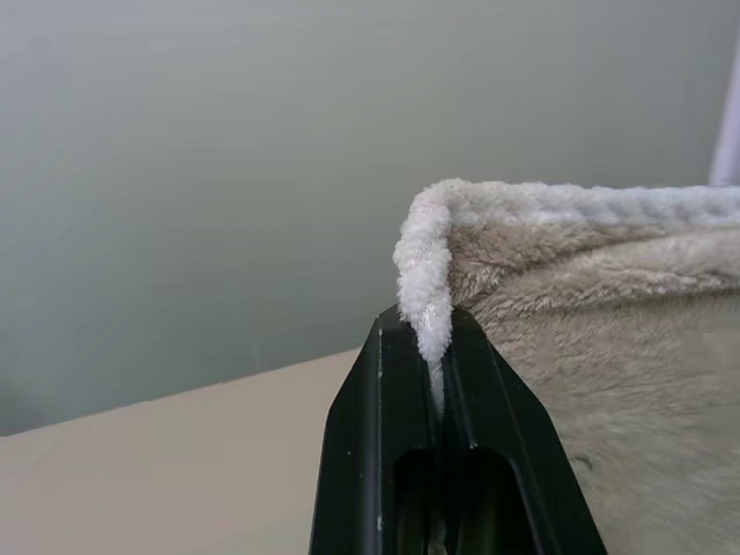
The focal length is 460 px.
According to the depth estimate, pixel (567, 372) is 10 centimeters from the camera.
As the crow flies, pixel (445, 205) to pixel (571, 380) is 5 centimeters.
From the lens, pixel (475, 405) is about 7 centimeters away.
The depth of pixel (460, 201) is 9 centimeters.
